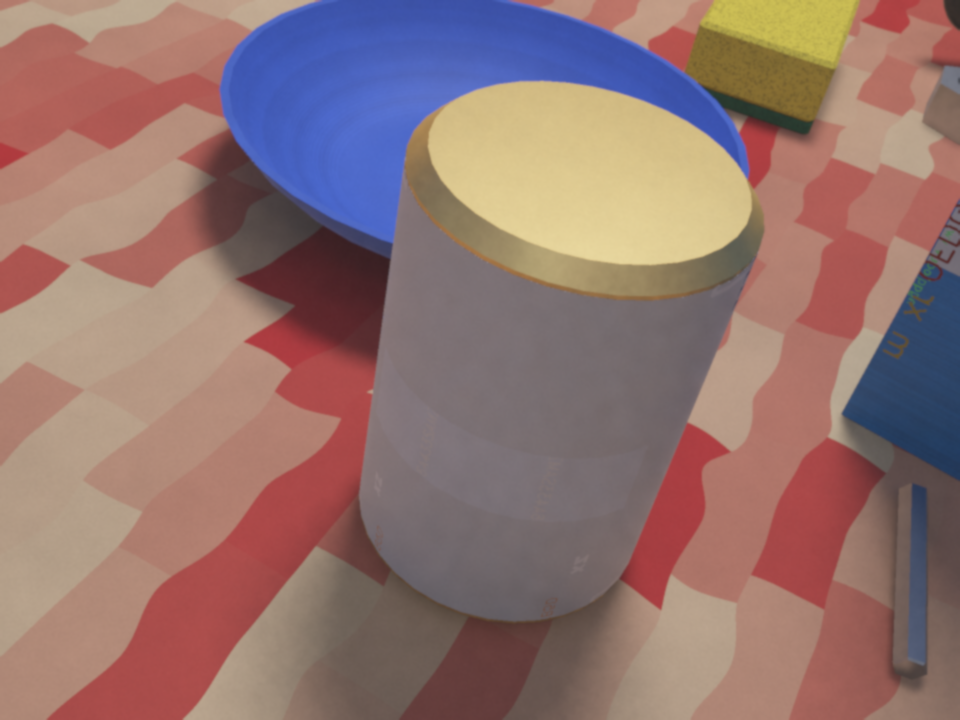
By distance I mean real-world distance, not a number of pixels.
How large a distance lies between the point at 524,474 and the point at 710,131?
22.5 centimetres

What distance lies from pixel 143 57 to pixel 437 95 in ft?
0.39

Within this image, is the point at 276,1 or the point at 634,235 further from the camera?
the point at 276,1

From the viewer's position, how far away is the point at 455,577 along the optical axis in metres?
0.25

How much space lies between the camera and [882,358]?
32.3 centimetres

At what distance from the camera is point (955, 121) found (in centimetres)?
49.6

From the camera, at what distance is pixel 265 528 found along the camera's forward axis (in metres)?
0.27

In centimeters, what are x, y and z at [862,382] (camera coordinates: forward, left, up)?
(33.1, -11.8, -0.7)

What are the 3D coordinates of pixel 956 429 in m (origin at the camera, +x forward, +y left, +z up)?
(0.320, -0.142, -0.021)

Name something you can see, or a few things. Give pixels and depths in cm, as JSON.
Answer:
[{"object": "sponge", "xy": [771, 56], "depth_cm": 46.4}]

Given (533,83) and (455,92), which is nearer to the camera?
(533,83)

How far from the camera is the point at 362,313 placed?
0.34 metres

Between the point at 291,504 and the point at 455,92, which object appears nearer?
the point at 291,504

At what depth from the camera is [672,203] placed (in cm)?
21.0

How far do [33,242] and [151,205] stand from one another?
4.1 cm

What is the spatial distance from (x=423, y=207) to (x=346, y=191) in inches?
7.31

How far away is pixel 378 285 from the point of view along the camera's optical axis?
0.35 meters

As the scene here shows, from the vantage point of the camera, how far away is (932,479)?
32.7cm
